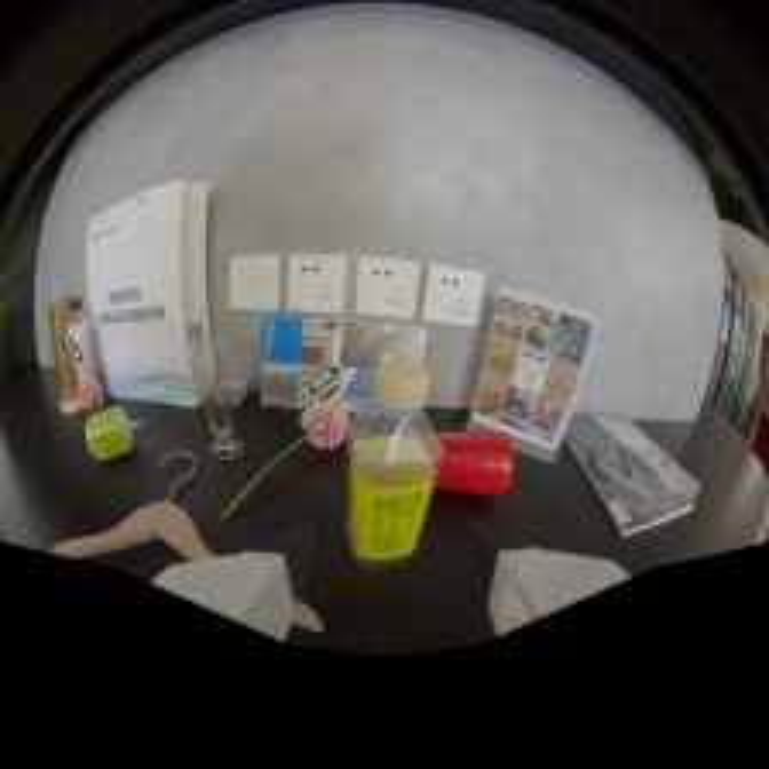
(1) How wide is the yellow bottle at (393,451), so I know how far to open the claw?
Solution: It measures about 2.0 inches.
(2) From where this photo was taken, how far away is the yellow bottle at (393,451)?
Solution: It's roughly 6.7 inches from the lens.
